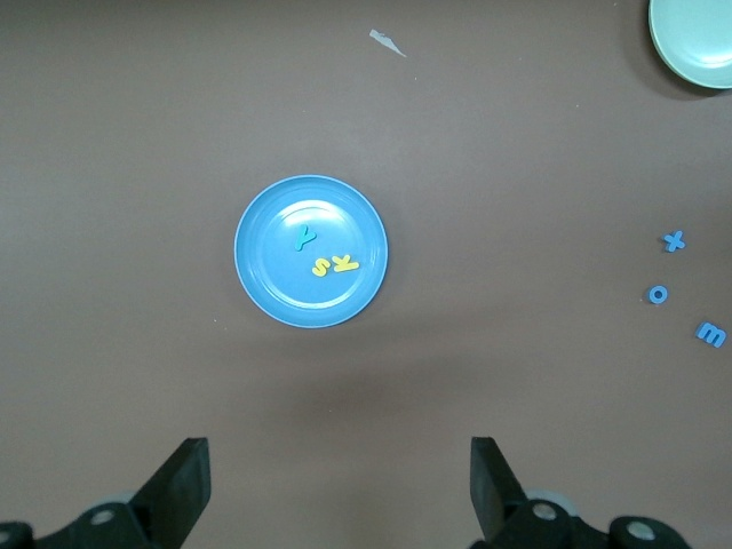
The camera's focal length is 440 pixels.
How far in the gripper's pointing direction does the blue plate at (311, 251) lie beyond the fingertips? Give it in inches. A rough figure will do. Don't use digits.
seventeen inches

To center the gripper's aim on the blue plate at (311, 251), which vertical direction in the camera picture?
up

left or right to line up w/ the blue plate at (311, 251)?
left

